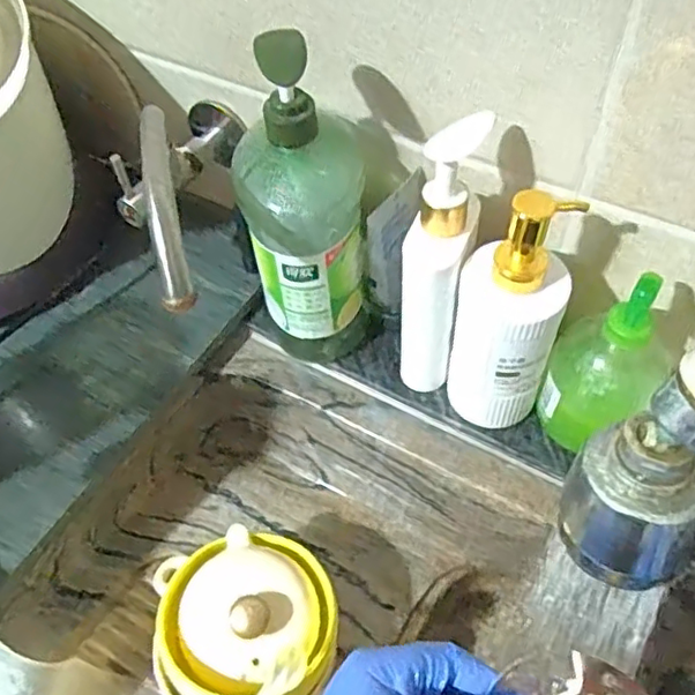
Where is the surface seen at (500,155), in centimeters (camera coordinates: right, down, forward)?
(10.8, -13.6, 49.0)

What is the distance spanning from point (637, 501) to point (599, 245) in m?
0.308

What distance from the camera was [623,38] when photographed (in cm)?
38.7

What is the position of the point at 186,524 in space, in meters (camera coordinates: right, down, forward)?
(-0.148, 0.162, 0.634)

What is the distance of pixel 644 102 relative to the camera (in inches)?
16.09

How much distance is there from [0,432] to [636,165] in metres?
0.558

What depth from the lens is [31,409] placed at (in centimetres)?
63.3

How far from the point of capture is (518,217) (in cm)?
41.7

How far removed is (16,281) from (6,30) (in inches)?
8.31

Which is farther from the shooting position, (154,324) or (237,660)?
(154,324)

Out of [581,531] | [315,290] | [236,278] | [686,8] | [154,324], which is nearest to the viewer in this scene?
[581,531]

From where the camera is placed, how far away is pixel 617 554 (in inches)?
10.18

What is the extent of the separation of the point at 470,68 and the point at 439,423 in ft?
0.933

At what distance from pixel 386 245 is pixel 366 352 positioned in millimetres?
118

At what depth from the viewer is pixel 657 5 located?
368 millimetres

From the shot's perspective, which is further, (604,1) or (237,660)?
(237,660)

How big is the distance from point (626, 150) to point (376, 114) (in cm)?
18.3

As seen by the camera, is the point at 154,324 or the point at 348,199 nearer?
the point at 348,199

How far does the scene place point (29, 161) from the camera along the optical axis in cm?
60.2

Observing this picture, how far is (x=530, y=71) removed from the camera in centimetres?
43.4

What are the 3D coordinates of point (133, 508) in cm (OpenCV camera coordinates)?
(-20.0, 15.1, 64.7)

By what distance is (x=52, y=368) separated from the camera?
0.640 meters

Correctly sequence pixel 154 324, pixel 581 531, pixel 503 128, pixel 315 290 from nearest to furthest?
1. pixel 581 531
2. pixel 503 128
3. pixel 315 290
4. pixel 154 324
